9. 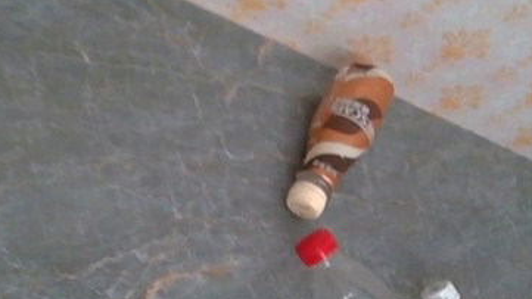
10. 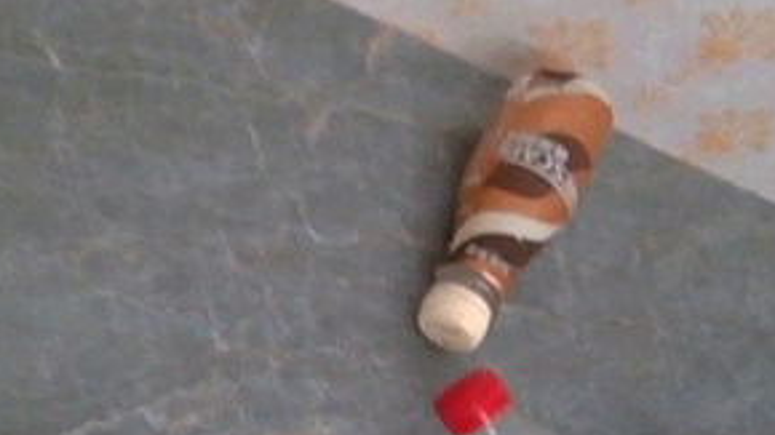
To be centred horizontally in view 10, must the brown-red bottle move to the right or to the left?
Left
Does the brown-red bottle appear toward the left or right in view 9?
Right
